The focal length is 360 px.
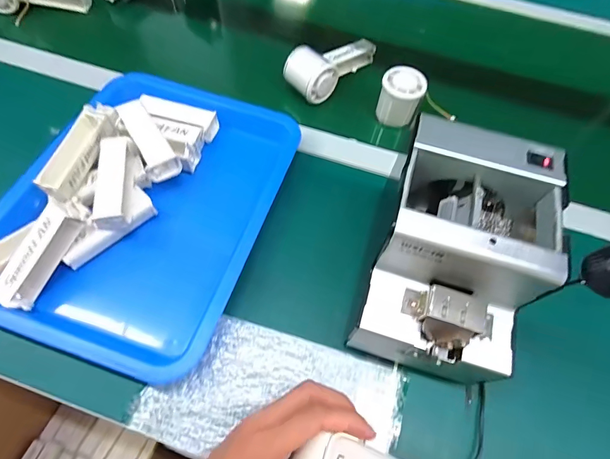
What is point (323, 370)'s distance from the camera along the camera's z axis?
13.63 inches

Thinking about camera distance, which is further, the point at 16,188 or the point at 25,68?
the point at 25,68

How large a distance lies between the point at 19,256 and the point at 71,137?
13.2cm

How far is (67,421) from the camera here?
886 mm

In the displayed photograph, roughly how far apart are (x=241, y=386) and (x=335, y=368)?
90 mm

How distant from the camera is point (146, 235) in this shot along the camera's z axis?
423 mm

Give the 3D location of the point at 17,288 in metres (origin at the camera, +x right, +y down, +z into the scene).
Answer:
(-0.266, 0.054, 0.336)

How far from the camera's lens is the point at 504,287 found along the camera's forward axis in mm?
312

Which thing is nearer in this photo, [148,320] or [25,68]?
[148,320]

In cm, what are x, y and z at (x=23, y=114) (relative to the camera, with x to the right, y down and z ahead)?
(-59.4, -24.2, 76.8)

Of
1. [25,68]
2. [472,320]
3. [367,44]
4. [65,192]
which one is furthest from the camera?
[25,68]

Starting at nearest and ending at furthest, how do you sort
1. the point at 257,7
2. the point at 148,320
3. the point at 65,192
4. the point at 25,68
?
the point at 65,192
the point at 148,320
the point at 25,68
the point at 257,7

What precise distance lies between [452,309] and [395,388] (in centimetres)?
11.5

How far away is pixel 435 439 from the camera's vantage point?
12.73 inches

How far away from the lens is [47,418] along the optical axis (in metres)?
0.866

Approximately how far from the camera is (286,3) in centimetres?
125.2

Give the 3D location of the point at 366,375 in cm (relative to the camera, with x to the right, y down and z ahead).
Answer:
(5.9, 13.9, 34.8)

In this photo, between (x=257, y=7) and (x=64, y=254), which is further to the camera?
(x=257, y=7)

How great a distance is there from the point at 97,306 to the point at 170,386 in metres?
0.143

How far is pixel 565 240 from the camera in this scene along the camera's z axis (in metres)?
0.267

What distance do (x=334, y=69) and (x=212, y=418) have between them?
449 mm

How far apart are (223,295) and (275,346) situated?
0.071 m

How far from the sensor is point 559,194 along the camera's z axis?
28.8 centimetres
